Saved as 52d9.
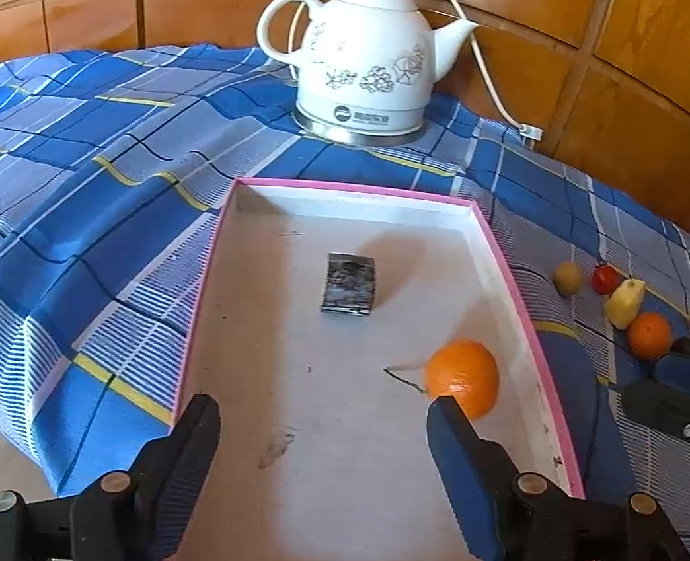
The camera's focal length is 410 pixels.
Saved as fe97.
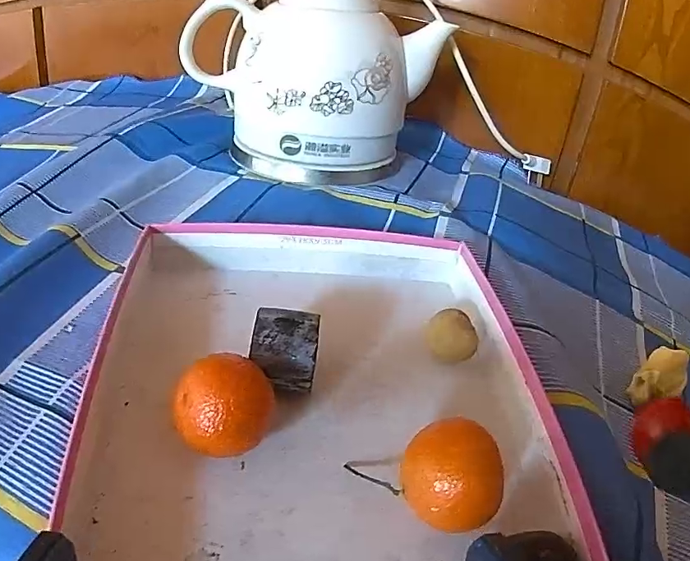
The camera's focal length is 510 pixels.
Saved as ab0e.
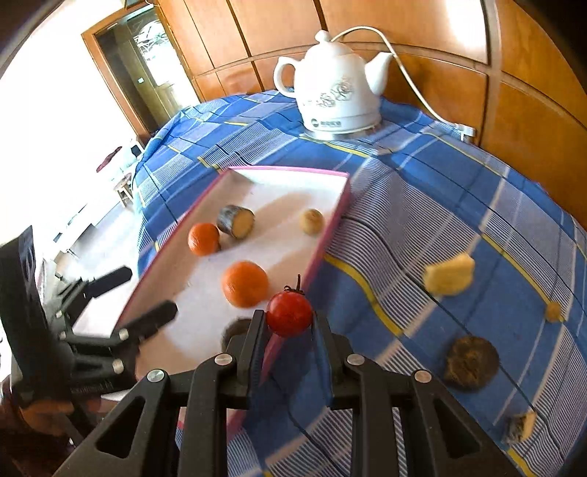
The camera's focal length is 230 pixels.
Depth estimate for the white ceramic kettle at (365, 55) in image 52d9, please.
350 mm.
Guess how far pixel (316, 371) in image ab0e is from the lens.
149 mm.
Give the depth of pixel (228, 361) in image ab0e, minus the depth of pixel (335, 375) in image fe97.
-157 mm.
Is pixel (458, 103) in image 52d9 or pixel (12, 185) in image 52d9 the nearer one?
Pixel (12, 185) in image 52d9.
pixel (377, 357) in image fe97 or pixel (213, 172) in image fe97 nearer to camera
Pixel (377, 357) in image fe97.
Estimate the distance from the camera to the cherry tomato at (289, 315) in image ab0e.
113 mm.
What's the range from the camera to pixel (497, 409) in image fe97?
231 mm.
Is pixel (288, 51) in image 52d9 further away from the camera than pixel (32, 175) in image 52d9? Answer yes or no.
Yes.
